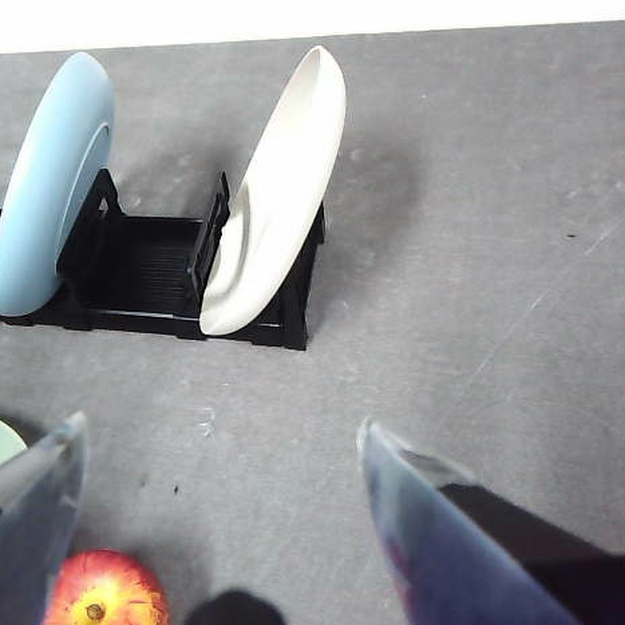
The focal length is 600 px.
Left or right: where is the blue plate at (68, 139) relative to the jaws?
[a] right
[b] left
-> [b] left
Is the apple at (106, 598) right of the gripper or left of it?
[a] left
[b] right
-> [a] left
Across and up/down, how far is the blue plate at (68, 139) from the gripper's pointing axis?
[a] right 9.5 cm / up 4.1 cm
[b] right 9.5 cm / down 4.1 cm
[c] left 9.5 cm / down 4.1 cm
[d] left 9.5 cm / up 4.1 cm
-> [d] left 9.5 cm / up 4.1 cm
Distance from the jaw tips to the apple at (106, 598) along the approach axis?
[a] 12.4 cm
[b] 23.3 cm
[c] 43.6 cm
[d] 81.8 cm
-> [a] 12.4 cm
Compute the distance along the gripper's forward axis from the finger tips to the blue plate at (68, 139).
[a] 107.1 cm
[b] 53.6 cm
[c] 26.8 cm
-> [c] 26.8 cm
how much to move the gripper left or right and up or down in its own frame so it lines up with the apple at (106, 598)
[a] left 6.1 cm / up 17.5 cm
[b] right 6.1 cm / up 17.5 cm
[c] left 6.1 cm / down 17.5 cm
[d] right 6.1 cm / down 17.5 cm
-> [c] left 6.1 cm / down 17.5 cm
